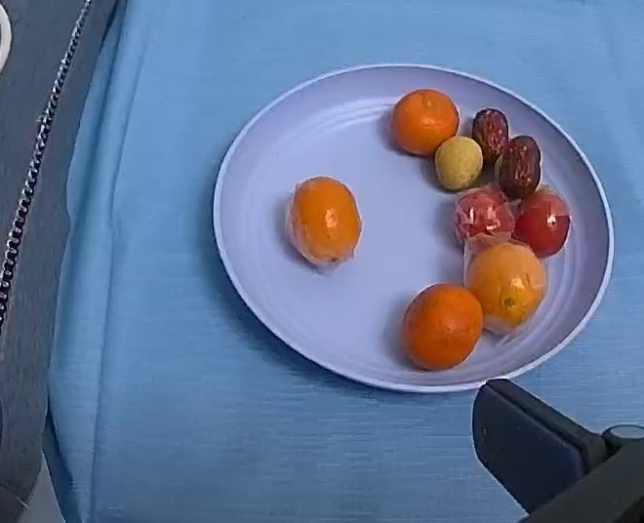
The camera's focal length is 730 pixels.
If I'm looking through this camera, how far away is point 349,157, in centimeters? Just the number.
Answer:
39.2
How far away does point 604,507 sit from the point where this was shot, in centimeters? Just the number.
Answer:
8.0
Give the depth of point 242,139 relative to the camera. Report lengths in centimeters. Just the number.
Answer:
37.0
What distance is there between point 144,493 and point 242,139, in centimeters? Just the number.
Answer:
18.4
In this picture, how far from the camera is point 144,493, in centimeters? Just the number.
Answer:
29.0
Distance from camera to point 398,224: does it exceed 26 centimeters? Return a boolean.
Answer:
True
